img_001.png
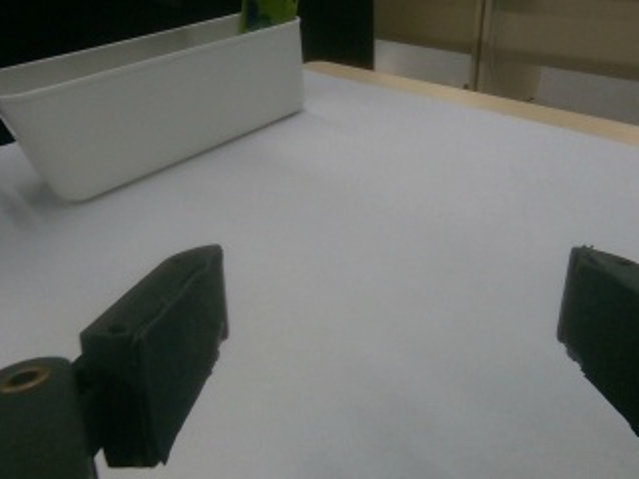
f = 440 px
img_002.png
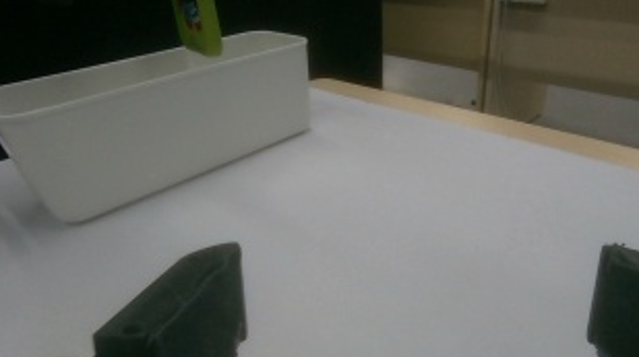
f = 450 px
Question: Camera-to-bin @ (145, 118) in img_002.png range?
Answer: roughly 14.3 in

